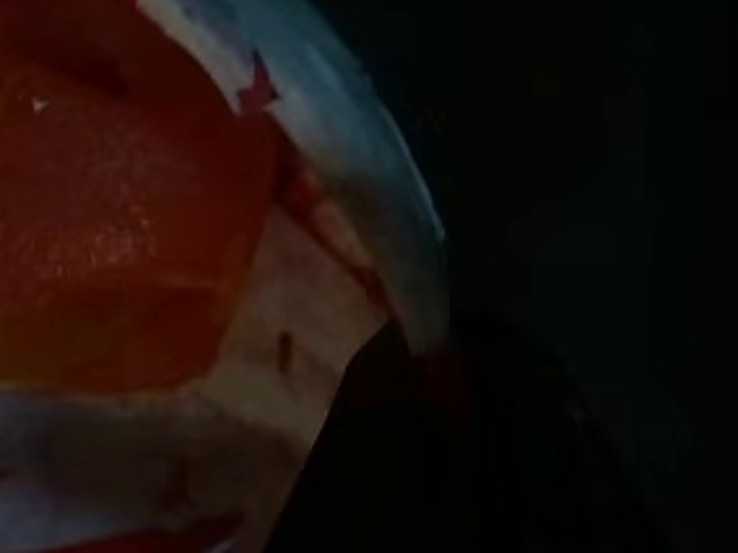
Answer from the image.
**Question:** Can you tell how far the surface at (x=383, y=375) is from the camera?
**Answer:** About 8.4 centimeters.

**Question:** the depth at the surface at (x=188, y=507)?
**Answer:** I'd estimate 15.4 centimeters.

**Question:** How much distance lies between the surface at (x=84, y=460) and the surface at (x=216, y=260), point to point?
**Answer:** They're about 4.5 centimeters apart.

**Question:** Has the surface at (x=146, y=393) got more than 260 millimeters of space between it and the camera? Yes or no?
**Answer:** No

